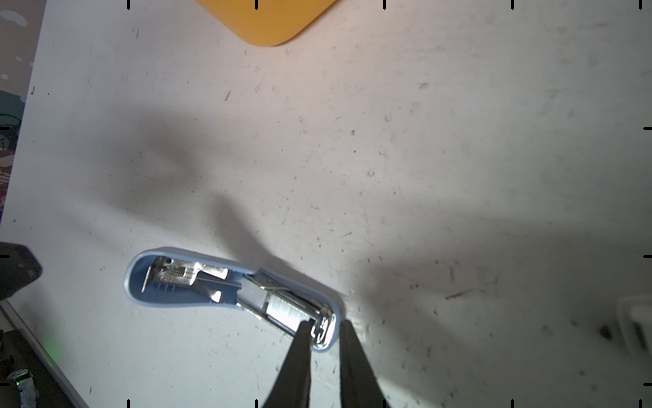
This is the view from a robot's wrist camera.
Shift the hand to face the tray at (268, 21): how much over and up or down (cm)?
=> 2.9 to the left; 11.3 up
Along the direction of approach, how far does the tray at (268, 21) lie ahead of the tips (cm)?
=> 9.4
